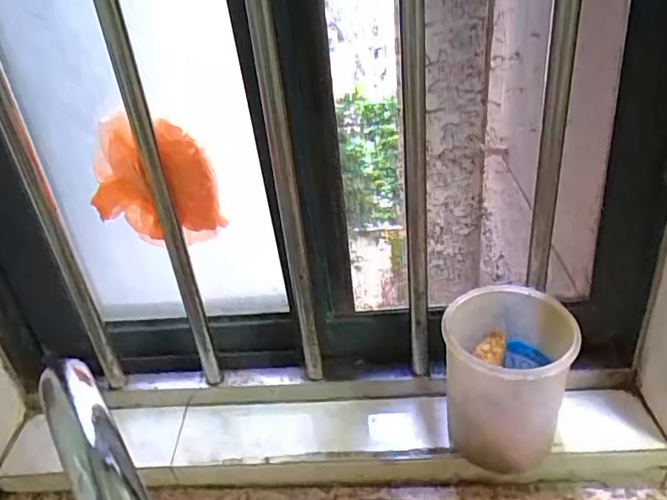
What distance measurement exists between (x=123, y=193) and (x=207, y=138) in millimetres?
157

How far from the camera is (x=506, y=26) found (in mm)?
444

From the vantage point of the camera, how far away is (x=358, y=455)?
49.4 centimetres

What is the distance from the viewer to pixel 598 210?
502 mm

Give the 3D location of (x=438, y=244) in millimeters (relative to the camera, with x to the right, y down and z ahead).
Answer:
(96, -5, 508)

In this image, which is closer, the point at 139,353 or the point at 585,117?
the point at 585,117

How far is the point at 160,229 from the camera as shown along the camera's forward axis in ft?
1.543

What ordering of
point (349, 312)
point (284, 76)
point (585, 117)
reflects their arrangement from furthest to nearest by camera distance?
point (349, 312), point (585, 117), point (284, 76)

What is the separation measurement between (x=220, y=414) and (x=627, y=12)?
493 millimetres

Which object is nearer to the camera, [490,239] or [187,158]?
[187,158]

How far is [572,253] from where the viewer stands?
0.510 m

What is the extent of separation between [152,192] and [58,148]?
0.454 ft

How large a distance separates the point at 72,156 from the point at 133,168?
12.7 cm

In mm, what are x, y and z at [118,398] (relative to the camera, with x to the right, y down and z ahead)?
(-216, 150, 559)

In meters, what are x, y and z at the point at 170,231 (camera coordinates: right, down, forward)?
(-0.137, -0.015, 0.470)

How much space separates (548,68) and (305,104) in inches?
7.31

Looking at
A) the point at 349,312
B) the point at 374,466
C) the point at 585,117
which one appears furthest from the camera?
the point at 349,312

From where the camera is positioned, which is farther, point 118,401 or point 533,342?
point 118,401

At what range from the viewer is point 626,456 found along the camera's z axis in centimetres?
48.2

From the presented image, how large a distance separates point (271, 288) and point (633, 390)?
0.364m

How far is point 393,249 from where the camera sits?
1.681ft

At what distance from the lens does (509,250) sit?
513 millimetres

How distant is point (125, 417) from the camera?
0.559 m
